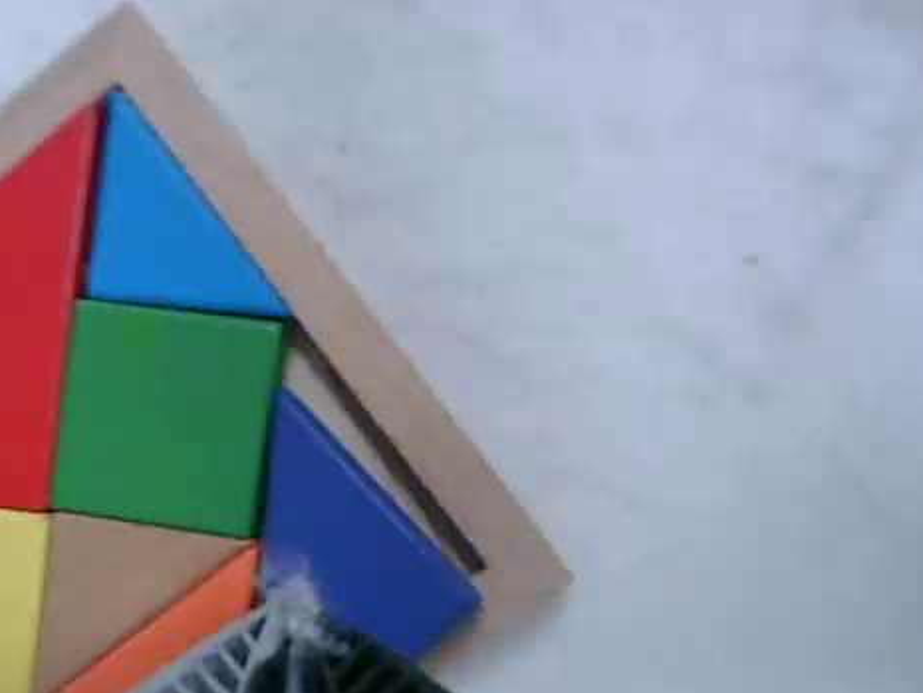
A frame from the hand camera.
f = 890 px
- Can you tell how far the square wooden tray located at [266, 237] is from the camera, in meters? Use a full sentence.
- The square wooden tray located at [266, 237] has a depth from the camera of 0.142 meters.
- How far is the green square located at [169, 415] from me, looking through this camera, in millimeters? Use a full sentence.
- The estimated depth of the green square located at [169, 415] from the camera is 144 millimeters.
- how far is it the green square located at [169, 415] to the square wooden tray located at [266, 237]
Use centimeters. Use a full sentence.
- The 3D distance between the green square located at [169, 415] and the square wooden tray located at [266, 237] comes to 3.2 centimeters.
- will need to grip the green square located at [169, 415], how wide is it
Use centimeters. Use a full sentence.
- A gripper closing on the green square located at [169, 415] needs an opening of about 3.5 centimeters.
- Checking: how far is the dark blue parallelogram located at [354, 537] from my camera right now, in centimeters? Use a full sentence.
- The dark blue parallelogram located at [354, 537] lies at roughly 14.3 centimeters from the camera.
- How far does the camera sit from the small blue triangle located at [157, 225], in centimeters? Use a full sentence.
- The range from the camera to the small blue triangle located at [157, 225] is 14.4 centimeters.
